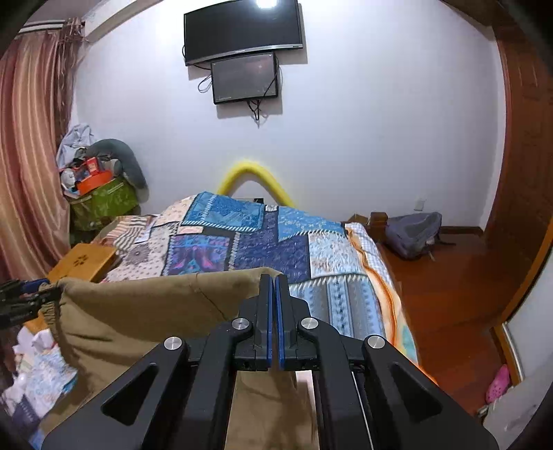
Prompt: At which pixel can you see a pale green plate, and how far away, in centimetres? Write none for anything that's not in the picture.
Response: none

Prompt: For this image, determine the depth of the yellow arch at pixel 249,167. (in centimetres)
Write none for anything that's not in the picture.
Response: 133.9 centimetres

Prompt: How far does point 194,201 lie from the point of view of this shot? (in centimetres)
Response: 71.2 centimetres

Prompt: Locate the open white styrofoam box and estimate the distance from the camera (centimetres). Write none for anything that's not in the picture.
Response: none

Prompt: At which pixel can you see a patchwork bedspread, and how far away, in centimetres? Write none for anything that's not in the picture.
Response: 242,242, 59.2 centimetres

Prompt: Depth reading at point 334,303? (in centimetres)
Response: 36.3 centimetres

